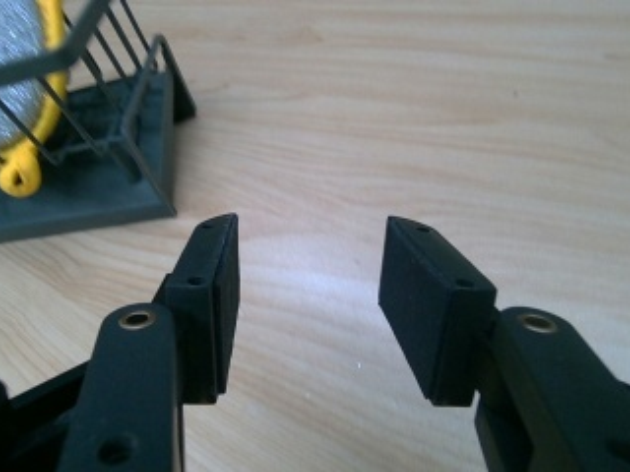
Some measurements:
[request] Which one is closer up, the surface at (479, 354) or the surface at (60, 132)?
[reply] surface at (479, 354)
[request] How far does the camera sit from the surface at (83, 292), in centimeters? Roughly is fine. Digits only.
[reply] 22
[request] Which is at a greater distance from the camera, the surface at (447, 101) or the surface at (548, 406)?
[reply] surface at (447, 101)
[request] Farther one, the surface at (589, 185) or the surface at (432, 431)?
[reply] surface at (589, 185)
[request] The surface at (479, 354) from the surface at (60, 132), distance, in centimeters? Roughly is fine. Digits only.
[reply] 24
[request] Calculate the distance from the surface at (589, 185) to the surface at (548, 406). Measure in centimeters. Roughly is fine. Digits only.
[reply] 18
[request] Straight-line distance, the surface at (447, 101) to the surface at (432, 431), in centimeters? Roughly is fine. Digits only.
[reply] 18
